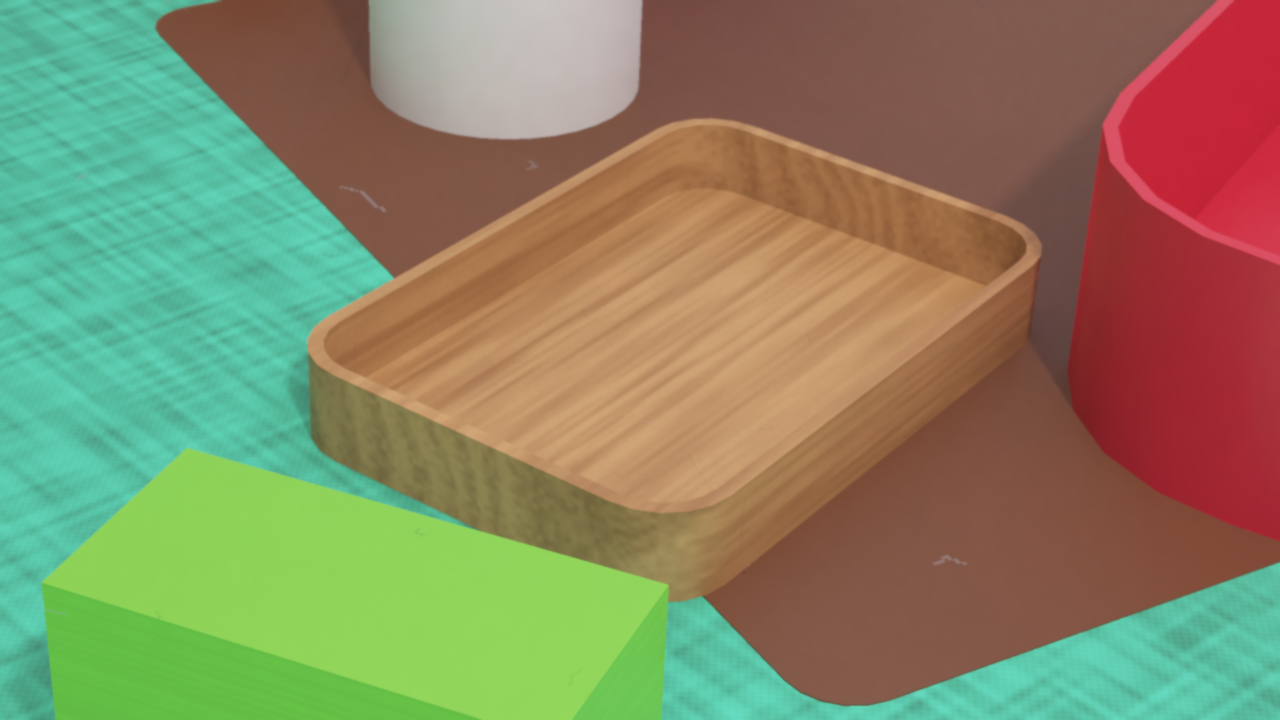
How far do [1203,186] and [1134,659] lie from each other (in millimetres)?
149

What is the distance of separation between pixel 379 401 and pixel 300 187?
0.112 m

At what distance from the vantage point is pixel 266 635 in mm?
334

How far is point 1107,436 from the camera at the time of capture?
455 millimetres

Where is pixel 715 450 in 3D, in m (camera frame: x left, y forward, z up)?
(-0.013, 0.448, -0.016)

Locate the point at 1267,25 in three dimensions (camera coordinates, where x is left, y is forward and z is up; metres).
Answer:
(-0.129, 0.532, 0.069)

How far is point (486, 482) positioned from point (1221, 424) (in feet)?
0.404

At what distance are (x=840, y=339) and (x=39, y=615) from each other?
0.518 ft

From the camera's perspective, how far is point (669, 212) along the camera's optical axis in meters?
0.522

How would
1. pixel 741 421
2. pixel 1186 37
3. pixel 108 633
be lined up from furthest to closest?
pixel 1186 37, pixel 741 421, pixel 108 633

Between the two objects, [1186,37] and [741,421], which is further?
[1186,37]

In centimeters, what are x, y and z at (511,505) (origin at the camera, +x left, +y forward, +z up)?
(2.1, 42.2, -2.4)

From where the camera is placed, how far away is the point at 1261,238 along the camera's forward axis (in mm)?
522

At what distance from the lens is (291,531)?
35.3cm

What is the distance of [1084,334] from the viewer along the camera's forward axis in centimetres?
46.0

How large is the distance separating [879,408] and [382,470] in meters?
0.086

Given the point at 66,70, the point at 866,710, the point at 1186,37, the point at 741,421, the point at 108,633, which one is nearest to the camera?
the point at 108,633

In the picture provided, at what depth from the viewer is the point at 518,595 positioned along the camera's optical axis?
13.50 inches

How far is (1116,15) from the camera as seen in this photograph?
62.2 cm

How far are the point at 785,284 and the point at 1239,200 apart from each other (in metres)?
0.105

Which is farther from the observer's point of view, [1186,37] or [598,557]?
[1186,37]

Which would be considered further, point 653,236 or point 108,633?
point 653,236

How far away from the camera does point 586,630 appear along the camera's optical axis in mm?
337
